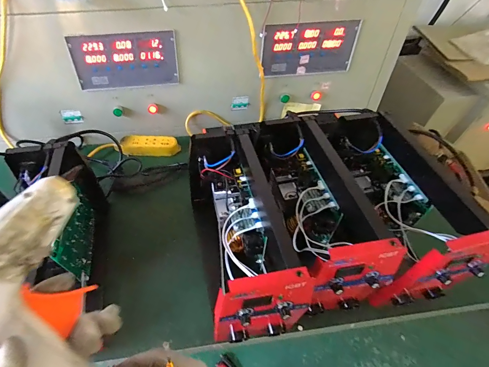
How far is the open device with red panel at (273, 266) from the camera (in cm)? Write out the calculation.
Endpoints: (233, 129), (265, 335)
Real size ≈ 41.8 cm
Size in pixels = √((265 − 233)² + (335 − 129)²) = 208 px
Focal length ≈ 280 px
Depth = focal length × real size ÷ size in pixels = 280 × 41.8 ÷ 208 = 56.3 cm
